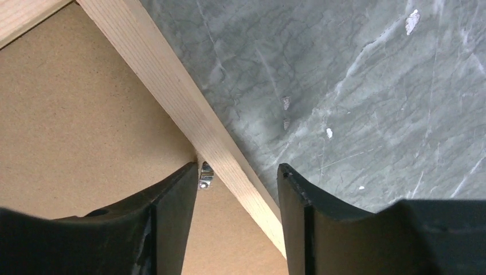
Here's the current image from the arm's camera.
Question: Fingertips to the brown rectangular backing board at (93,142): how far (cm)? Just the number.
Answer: 8.2

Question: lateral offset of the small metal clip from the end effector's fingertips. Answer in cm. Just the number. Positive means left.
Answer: +2.0

